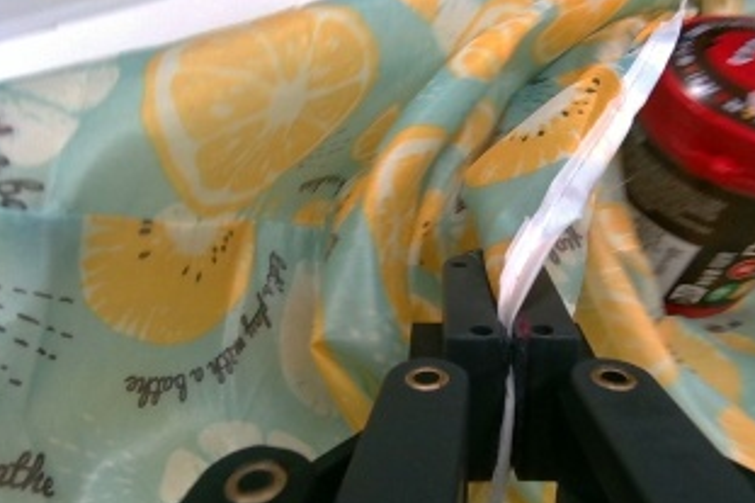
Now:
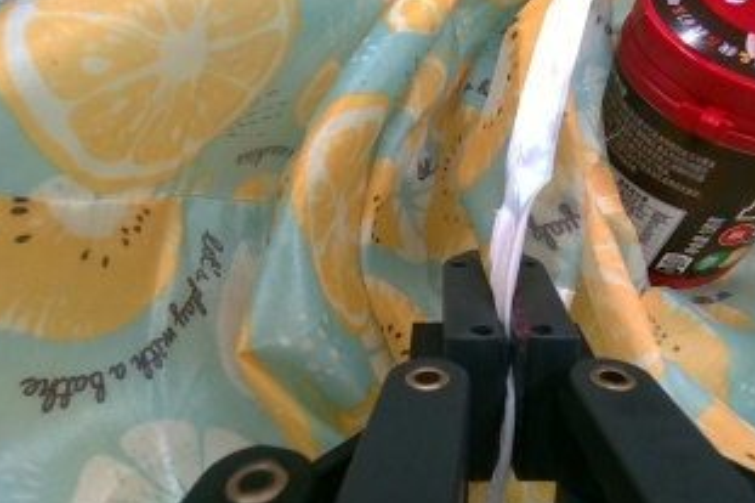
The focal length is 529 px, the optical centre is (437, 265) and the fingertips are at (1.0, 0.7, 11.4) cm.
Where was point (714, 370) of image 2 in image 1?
[728, 392]
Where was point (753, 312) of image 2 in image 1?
out of view
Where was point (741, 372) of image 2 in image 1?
[754, 395]
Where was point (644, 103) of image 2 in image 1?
[659, 150]
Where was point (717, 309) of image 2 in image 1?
[729, 337]
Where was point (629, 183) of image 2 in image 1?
[647, 220]
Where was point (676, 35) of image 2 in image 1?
[686, 92]
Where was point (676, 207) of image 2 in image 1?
[690, 243]
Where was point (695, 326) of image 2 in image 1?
[709, 352]
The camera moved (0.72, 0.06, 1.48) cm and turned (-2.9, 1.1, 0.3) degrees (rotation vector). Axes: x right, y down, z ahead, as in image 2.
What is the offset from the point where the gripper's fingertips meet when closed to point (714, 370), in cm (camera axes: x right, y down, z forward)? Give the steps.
Match in image 1: (728, 392)
Lens distortion: small
With the camera's turn undone = (728, 392) rotated by (2.9, -1.1, -0.3) degrees = (712, 361)
Parallax in y = 361 - 370 = -9 px, too small to triangulate
Depth ≈ 13.8 cm
Right of the camera = (x - centre x) · depth / focal length = (714 - 437) · 13.8 / 529 = 7.2 cm
Down from the camera = (y - centre y) · depth / focal length = (370 - 265) · 13.8 / 529 = 2.7 cm
Offset = (right, down, depth) - fingertips = (7.2, 2.7, 13.8) - (1.0, 0.7, 11.4) = (6.2, 2.0, 2.4) cm
Between the fingers? no
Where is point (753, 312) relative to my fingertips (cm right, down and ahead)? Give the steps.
Match in image 1: out of view, so can't triangulate
Depth ≈ 15.8 cm
Right of the camera = (x - centre x) · depth / focal length = (753 - 437) · 15.8 / 529 = 9.4 cm
Down from the camera = (y - centre y) · depth / focal length = (312 - 265) · 15.8 / 529 = 1.4 cm
Offset = (right, down, depth) - fingertips = (9.4, 1.4, 15.8) - (1.0, 0.7, 11.4) = (8.4, 0.7, 4.4) cm
Between the fingers? no
